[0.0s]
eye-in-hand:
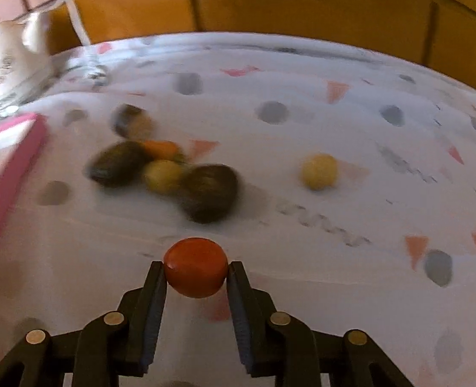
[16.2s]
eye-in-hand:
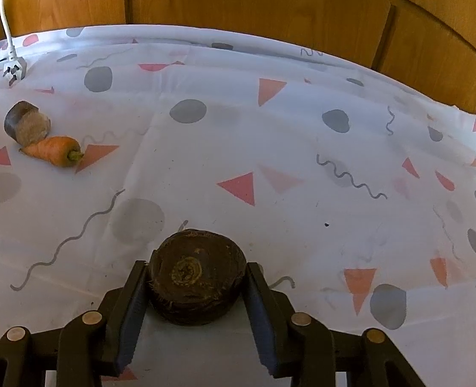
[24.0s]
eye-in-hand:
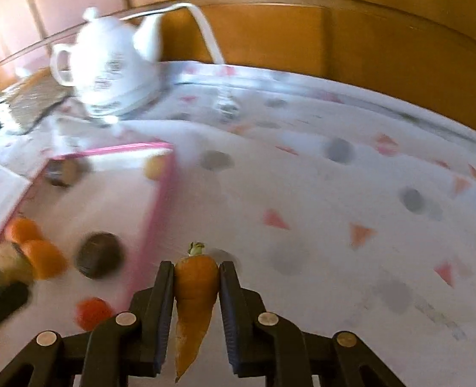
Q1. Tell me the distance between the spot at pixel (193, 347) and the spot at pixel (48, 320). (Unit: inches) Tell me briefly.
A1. roughly 6.2 inches

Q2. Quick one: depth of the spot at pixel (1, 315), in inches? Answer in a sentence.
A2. That's 3.6 inches.

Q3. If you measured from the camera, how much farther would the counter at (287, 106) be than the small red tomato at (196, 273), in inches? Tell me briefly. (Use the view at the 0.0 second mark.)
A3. Roughly 5.8 inches farther from the camera.

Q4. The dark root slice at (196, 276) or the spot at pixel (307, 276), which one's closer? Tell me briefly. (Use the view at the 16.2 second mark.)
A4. The dark root slice at (196, 276), it seems.

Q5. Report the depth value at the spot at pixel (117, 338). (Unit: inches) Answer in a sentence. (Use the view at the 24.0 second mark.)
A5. The spot at pixel (117, 338) sits about 2.4 inches away.

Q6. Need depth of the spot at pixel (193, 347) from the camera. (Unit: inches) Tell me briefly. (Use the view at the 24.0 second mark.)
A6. Maybe 4.0 inches.

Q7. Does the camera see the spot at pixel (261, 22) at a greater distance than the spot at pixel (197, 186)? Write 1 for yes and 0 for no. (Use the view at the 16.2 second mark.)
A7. 1

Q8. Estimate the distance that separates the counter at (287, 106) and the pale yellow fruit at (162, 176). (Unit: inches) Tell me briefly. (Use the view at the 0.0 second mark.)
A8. About 6.0 inches, straight-line.

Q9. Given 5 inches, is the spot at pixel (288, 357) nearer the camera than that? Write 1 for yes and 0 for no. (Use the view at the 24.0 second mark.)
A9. 1

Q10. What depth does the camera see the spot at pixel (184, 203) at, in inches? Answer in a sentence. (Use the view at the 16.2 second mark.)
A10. That's 5.9 inches.

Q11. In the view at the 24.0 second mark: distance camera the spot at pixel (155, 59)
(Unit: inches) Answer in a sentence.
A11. The spot at pixel (155, 59) sits about 14.6 inches away.

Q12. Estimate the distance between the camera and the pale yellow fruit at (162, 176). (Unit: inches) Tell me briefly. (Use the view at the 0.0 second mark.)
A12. Roughly 6.8 inches from the viewpoint.

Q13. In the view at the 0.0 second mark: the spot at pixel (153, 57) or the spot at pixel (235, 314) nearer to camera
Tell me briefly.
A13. The spot at pixel (235, 314), by the look of it.

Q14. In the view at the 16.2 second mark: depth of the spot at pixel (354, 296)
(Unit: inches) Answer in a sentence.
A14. It's 5.0 inches away.

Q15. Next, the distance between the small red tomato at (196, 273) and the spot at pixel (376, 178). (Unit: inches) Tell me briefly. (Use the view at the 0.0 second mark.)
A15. Close to 6.6 inches.

